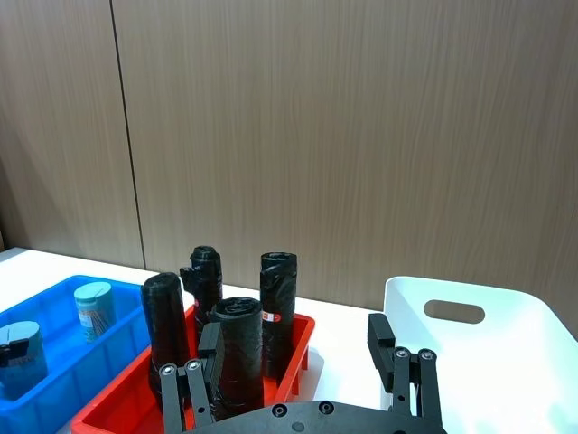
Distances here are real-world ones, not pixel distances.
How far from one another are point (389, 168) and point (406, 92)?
11.2cm

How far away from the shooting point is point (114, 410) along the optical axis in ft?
1.169

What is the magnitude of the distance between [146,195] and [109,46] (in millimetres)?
275

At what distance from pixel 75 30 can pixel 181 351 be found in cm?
60.7

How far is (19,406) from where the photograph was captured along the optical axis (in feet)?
1.067

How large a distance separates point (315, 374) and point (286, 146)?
34.9 cm

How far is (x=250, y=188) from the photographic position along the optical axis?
2.070ft

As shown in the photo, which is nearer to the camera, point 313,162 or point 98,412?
point 98,412

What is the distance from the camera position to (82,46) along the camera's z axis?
644mm

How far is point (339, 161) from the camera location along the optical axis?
56.9 cm

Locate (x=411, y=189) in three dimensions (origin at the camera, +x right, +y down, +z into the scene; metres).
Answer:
(0.191, -0.043, 0.548)

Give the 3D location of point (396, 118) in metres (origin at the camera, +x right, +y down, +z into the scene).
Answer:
(0.160, -0.146, 0.524)

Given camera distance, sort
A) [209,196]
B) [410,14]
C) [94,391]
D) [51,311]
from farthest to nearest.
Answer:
[209,196] → [51,311] → [410,14] → [94,391]

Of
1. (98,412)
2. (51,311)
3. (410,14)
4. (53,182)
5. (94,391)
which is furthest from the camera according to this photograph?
(53,182)

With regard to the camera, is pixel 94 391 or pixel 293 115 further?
pixel 293 115

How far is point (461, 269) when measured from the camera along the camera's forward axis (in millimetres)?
561

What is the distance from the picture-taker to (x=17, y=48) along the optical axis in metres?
0.684

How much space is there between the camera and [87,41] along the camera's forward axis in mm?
638

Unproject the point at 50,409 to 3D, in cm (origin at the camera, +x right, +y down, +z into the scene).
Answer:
(-24.2, 19.5, 35.9)

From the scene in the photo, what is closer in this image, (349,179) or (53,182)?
(349,179)

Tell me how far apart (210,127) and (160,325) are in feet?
1.203

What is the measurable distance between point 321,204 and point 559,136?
1.120 ft

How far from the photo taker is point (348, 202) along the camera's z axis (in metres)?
0.586
